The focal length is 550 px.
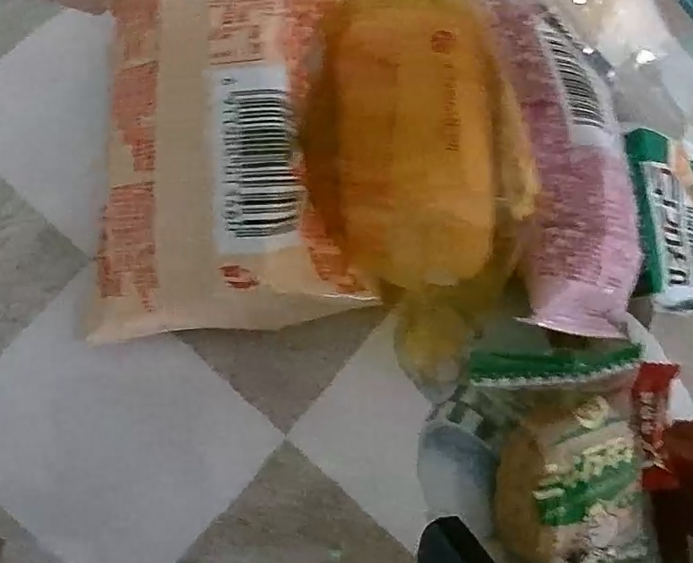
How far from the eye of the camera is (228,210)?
10.4 centimetres

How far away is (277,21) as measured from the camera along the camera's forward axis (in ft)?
0.364

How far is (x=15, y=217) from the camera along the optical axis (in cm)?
11.7

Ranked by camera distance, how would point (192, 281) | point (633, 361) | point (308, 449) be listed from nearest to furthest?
1. point (192, 281)
2. point (308, 449)
3. point (633, 361)

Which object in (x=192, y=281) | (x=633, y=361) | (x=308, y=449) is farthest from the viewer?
(x=633, y=361)

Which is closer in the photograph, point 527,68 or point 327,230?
point 327,230

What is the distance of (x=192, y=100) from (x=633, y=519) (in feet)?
0.543

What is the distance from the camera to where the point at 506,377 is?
14.3 centimetres

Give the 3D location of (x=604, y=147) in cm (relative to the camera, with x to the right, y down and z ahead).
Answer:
(7.2, -3.8, 13.7)

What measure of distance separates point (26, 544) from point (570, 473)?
0.140m

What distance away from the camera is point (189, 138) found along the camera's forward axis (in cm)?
10.4

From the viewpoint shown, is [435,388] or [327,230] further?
[435,388]

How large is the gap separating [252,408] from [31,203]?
0.249 ft

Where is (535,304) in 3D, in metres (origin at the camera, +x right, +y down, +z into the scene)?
(0.046, 0.004, 0.127)

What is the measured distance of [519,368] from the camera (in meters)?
0.144

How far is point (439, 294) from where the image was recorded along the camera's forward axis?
144 millimetres

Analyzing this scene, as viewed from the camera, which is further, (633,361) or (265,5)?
(633,361)

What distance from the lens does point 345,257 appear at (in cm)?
11.8

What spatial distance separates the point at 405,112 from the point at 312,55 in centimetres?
2.5

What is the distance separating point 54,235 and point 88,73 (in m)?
0.049

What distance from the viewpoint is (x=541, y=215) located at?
0.442 feet

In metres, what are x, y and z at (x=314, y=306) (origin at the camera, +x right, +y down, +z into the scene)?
(-0.007, 0.005, 0.119)

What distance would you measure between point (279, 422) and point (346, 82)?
0.269ft
